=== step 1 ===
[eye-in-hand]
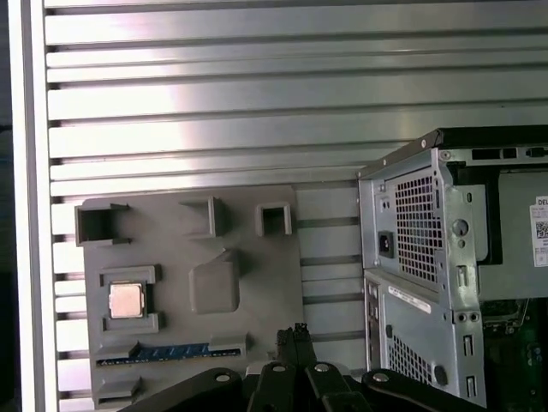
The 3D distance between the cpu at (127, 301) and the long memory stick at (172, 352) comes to 66 mm.
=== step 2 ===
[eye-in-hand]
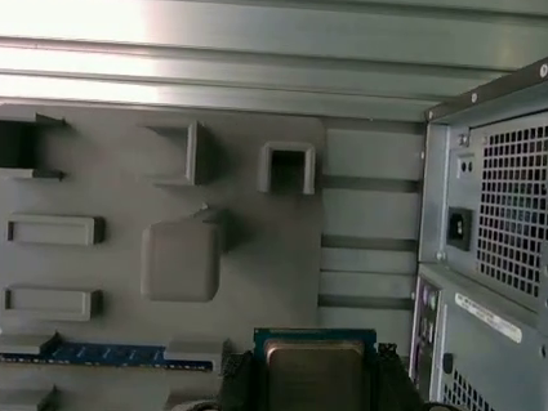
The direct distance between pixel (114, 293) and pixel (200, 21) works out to 188 mm.
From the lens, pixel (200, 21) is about 334 mm away.
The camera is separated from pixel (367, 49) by 336 mm.
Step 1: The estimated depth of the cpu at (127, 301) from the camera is 327 mm.
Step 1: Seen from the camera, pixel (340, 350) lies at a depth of 354 mm.
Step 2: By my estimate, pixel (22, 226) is 325 mm from the camera.
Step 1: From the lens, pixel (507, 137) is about 192 mm away.
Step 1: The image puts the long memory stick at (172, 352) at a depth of 326 mm.
